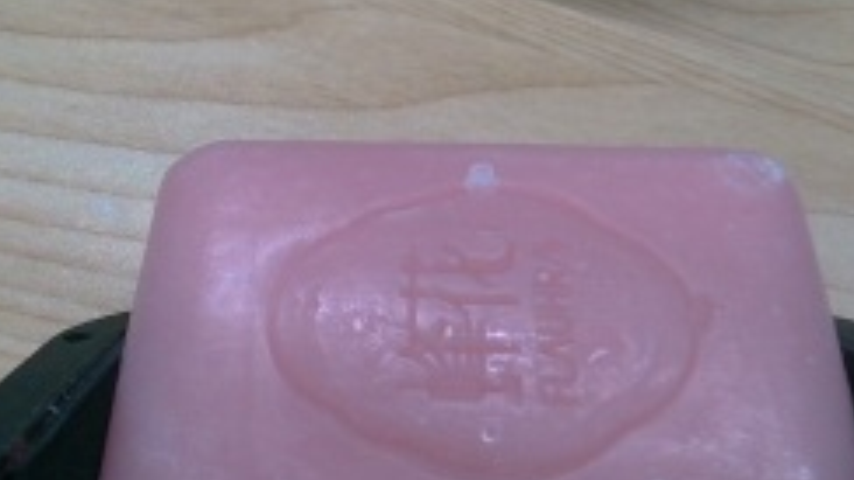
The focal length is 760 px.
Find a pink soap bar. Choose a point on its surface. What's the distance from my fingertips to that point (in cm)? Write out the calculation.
Where the fingertips would meet: pixel (465, 369), depth ≈ 11.2 cm
Pink soap bar: pixel (484, 387), depth ≈ 7.0 cm
Forward = object depth - fingertip depth = 7.0 - 11.2 = -4.2 cm
Right of the fingertips ≈ -0.1 cm
Down from the fingertips ≈ -0.1 cm
Total distance = √(forward² + right² + down²) = √((-4.2)² + (-0.1)² + (-0.1)²) = 4.2 cm
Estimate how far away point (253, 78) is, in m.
0.129
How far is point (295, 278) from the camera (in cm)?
7.5
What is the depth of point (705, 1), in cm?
13.8
